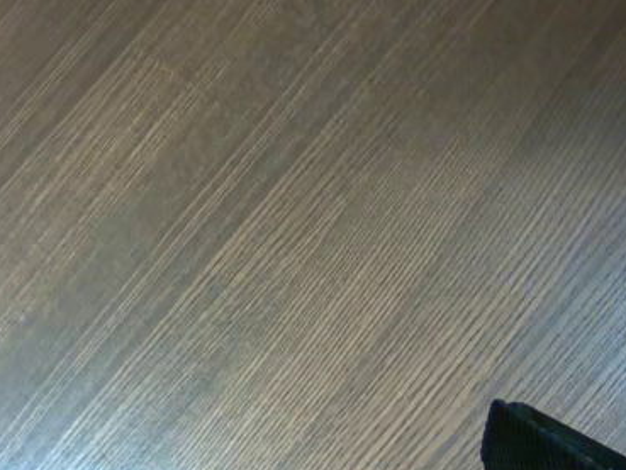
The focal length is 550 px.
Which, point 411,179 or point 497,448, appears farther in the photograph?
point 411,179

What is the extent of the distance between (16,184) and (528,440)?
0.293 metres

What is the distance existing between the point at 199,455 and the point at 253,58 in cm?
21.1

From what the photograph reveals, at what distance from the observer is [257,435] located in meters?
0.273

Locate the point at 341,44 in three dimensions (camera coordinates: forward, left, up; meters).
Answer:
(0.298, -0.015, 0.102)

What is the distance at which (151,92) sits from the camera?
0.977 feet

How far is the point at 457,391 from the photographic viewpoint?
0.898ft

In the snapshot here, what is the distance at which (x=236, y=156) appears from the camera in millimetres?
292

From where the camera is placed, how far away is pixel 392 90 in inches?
11.58

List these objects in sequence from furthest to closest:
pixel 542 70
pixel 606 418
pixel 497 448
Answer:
pixel 542 70
pixel 606 418
pixel 497 448

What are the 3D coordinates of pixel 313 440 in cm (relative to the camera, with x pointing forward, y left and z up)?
(27.2, 0.1, -10.0)

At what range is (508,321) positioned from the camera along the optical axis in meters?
0.277

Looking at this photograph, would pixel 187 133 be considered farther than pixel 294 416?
Yes

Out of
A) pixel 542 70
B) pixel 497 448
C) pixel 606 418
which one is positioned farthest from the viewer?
pixel 542 70

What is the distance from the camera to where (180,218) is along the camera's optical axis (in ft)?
0.946

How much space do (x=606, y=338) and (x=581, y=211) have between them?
0.060 meters

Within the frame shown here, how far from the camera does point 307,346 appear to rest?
278 millimetres

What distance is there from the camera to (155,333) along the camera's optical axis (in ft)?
0.922

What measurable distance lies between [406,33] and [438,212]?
98 millimetres

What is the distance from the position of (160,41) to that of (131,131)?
0.055 metres

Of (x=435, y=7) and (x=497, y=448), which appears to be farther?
(x=435, y=7)

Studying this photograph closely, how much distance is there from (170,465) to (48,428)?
0.069m

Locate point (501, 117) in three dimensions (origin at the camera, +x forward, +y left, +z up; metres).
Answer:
(0.290, -0.093, 0.059)
